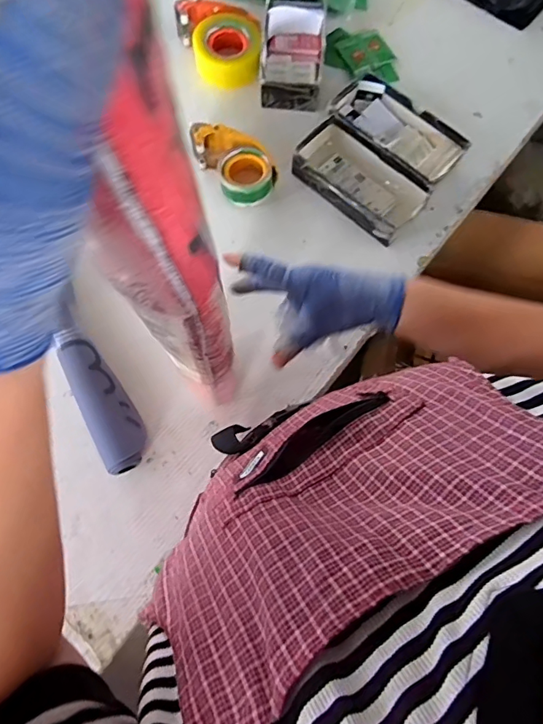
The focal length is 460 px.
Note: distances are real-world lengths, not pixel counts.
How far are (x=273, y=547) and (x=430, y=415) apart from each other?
13.3 cm

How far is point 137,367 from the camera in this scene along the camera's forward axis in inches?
26.22

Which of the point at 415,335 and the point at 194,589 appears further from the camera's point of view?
the point at 415,335

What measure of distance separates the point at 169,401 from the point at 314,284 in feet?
1.042

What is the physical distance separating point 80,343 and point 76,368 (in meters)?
0.037

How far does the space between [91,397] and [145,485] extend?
0.139 m

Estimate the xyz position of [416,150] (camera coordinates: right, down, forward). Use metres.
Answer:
(0.241, -0.351, 0.763)

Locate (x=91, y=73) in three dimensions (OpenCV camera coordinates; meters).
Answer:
(-0.042, -0.067, 0.108)

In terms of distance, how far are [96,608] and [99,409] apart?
249 millimetres

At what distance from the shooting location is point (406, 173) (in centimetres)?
71.7

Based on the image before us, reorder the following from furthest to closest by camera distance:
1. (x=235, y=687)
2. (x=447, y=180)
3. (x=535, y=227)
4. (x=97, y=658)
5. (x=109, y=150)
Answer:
(x=535, y=227)
(x=447, y=180)
(x=97, y=658)
(x=235, y=687)
(x=109, y=150)

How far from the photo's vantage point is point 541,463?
9.53 inches

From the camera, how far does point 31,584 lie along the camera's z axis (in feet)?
0.690

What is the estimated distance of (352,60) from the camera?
0.818 meters

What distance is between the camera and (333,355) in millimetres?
689

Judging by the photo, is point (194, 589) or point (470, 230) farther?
point (470, 230)

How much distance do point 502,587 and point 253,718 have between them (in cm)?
11.8

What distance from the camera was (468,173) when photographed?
30.56 inches

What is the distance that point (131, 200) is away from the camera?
175mm

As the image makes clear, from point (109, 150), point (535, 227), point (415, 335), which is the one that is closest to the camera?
point (109, 150)

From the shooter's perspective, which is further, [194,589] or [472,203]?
[472,203]

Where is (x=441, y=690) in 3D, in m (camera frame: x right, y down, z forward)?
(0.065, 0.125, 0.175)

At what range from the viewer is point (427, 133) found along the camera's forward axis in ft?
2.518
